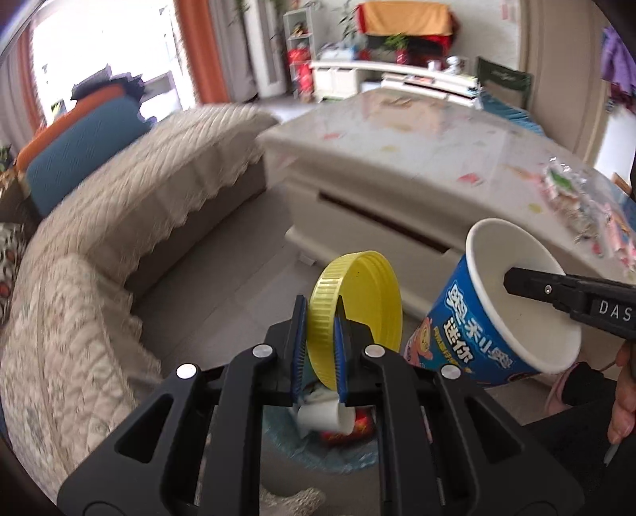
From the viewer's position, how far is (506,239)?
5.02 inches

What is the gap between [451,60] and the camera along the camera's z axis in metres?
1.383

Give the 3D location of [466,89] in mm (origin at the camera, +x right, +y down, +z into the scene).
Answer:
(1190, -1274, 1413)

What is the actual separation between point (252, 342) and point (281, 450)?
1.390 ft

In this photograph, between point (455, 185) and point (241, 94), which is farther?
point (241, 94)

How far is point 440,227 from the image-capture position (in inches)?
17.11

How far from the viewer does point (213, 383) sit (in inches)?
2.62

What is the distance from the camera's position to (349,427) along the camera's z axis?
0.344 metres

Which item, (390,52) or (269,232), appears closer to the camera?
(269,232)

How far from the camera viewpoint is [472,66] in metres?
1.374

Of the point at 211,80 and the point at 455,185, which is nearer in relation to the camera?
the point at 455,185

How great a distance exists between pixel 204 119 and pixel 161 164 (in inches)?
11.39

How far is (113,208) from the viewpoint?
0.503m

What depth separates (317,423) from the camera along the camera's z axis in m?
0.348

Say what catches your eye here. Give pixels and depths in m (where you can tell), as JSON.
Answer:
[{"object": "cream quilted sofa", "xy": [119, 222], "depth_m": 0.515}, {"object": "blue instant-noodle cup", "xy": [489, 329]}, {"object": "light-blue trash bin", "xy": [350, 453], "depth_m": 0.300}, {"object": "yellow plastic lid", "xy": [357, 313], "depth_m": 0.156}, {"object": "pale coffee table", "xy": [417, 158], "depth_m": 0.395}]

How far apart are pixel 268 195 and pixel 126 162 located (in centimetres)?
66.3

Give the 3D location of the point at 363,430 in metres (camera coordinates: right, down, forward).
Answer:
(0.083, 0.339, 0.357)
